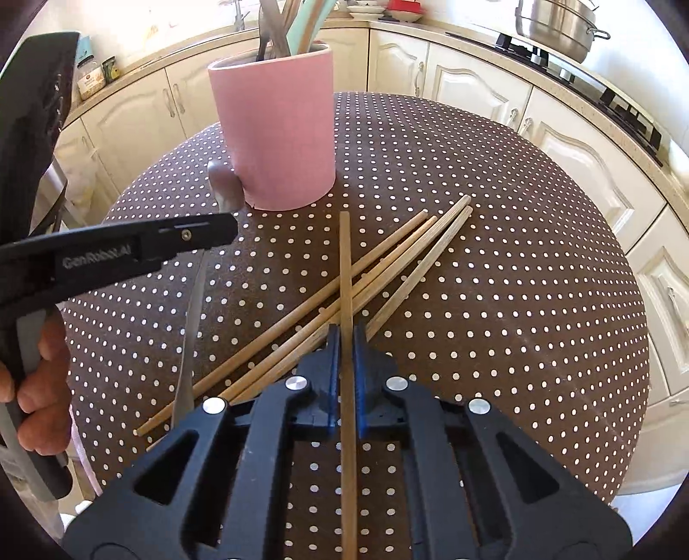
dotted table visible = Yep.
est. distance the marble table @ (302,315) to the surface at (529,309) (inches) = No marble table in this image.
the surface at (395,227) depth value (inches) = 7.0
